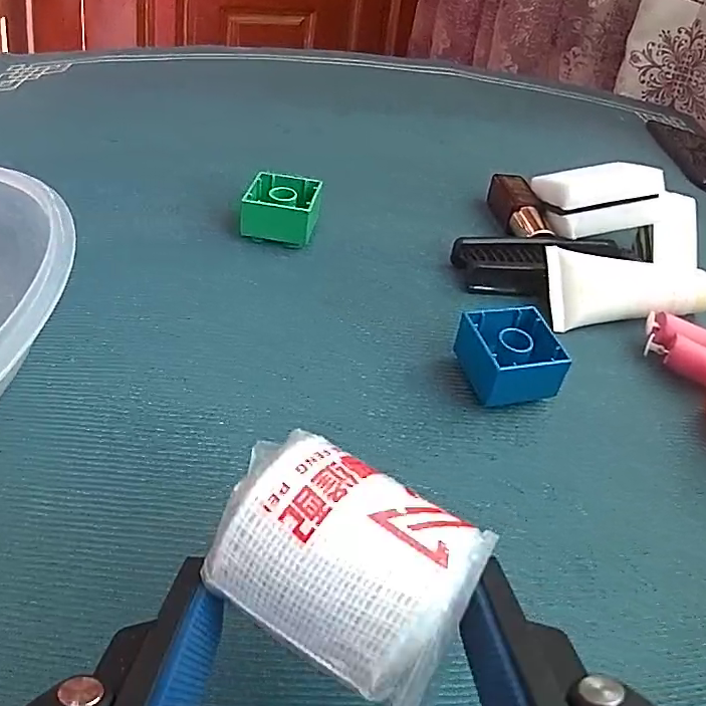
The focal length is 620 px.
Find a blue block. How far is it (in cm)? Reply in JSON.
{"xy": [509, 351], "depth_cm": 21.2}
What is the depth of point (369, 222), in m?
0.302
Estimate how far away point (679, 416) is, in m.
0.228
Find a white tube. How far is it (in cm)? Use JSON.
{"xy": [593, 288], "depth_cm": 25.4}
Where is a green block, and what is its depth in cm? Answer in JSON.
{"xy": [280, 202], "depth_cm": 26.7}
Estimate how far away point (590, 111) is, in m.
0.517
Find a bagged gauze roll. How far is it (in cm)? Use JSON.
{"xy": [347, 564], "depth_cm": 9.6}
